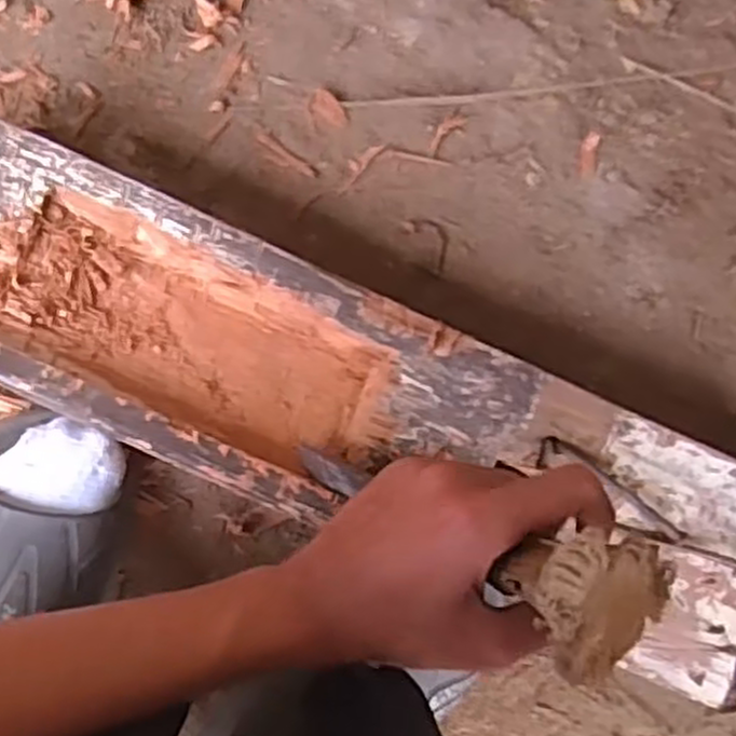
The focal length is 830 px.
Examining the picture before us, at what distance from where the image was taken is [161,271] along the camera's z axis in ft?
1.536

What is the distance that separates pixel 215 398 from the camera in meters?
0.479

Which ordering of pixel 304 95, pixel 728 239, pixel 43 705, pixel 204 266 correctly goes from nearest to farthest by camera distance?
pixel 43 705 < pixel 204 266 < pixel 304 95 < pixel 728 239

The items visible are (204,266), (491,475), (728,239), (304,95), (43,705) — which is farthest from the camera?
(728,239)

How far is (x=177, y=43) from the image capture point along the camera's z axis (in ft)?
1.624

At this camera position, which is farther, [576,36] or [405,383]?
[576,36]

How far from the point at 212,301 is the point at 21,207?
11.9 cm

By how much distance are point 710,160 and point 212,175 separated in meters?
0.312

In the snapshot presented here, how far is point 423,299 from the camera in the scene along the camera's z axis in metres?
0.536

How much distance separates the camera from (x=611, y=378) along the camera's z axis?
55.8 cm

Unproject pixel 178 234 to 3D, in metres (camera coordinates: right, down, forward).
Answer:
(-0.107, -0.073, 0.451)

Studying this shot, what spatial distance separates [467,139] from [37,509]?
0.345m

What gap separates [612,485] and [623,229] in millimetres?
162

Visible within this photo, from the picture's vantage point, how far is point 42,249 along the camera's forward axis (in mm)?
443

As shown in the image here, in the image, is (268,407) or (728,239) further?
(728,239)

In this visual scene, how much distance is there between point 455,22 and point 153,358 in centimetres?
27.3

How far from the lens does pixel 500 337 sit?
1.772 feet

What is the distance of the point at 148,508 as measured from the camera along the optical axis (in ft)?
1.671

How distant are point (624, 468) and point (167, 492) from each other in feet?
0.889

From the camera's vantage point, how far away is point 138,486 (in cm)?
50.2

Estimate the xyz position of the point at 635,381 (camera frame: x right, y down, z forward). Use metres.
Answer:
(0.158, 0.011, 0.560)

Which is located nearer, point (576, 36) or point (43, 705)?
point (43, 705)

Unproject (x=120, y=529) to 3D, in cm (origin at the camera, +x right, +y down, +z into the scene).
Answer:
(-15.3, 10.0, 48.2)
